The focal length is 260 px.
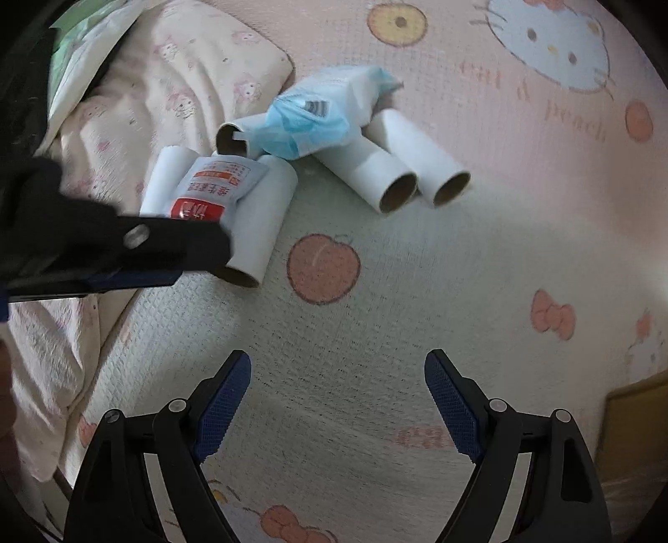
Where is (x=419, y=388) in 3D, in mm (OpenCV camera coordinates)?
(55, 69, 147)

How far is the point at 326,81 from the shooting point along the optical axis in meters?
0.175

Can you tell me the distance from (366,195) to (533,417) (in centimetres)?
16.9

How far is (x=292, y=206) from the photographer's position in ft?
0.673

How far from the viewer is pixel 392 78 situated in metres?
0.209

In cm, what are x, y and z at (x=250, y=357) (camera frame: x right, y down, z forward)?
(-5.8, 5.4, 16.5)

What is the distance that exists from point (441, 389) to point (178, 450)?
0.094 meters

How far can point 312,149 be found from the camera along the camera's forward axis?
171 millimetres

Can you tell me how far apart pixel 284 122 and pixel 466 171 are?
145 millimetres

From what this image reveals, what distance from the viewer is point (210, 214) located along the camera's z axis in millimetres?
149

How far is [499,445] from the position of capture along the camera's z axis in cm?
4.8

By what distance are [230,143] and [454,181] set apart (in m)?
0.191

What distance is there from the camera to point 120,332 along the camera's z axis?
0.177m

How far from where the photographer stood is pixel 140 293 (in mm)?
191

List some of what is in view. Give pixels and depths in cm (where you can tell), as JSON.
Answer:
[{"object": "red label", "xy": [211, 190]}, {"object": "blue tissue pack", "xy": [317, 113], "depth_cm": 15.7}, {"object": "brown cardboard box", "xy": [635, 418]}]
